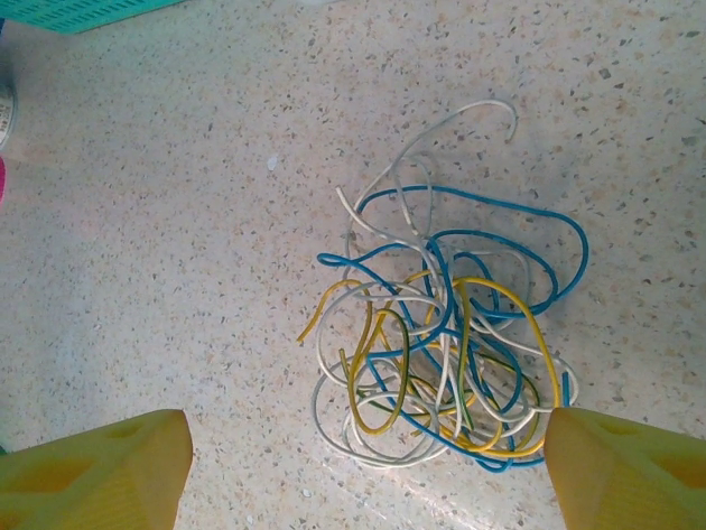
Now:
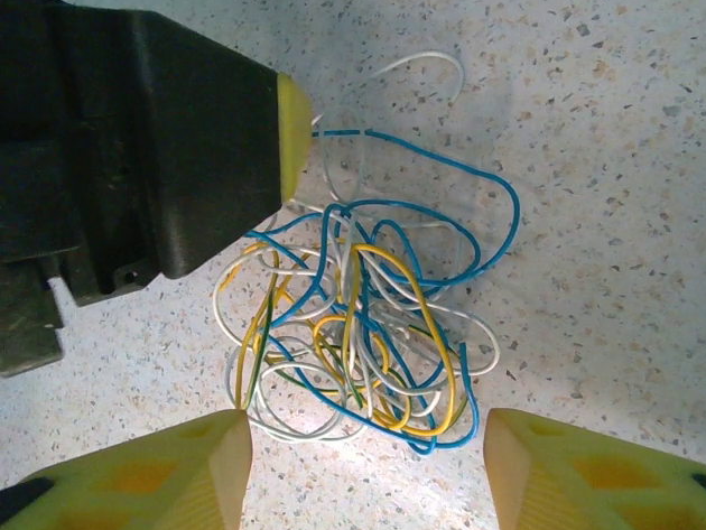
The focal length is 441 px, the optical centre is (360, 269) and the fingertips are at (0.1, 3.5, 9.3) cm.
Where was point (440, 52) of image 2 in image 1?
[477, 96]
